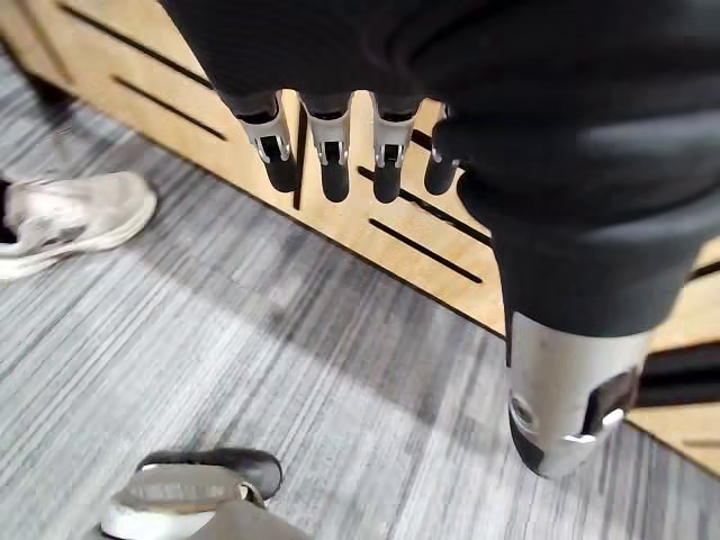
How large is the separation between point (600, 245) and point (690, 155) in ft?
0.046

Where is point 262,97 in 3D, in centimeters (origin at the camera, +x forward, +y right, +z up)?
(9.9, -3.1, 5.3)

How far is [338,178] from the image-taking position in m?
0.182

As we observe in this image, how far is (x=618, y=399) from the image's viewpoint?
6.9cm

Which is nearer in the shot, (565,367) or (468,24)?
(468,24)

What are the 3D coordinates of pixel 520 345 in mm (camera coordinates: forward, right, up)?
(72, 32, -14)

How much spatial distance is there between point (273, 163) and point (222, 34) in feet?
0.283

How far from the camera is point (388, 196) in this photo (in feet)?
0.640

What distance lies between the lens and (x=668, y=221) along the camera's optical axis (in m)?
0.045

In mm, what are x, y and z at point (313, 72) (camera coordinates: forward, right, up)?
(70, -12, 43)

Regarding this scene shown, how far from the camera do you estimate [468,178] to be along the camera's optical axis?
0.061 m

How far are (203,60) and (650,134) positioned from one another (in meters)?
0.086

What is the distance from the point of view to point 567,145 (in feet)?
0.142

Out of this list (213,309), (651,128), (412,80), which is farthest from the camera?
(213,309)

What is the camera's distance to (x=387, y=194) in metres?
0.193

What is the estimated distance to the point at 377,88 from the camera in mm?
73

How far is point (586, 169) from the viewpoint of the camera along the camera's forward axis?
43 mm

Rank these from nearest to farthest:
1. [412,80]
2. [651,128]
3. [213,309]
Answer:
1. [651,128]
2. [412,80]
3. [213,309]

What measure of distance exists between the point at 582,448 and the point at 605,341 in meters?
0.036

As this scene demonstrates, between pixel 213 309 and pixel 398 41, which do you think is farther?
pixel 213 309

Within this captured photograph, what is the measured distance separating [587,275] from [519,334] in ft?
0.072

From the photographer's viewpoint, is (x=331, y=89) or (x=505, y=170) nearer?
(x=505, y=170)

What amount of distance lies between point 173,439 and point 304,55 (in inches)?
23.31
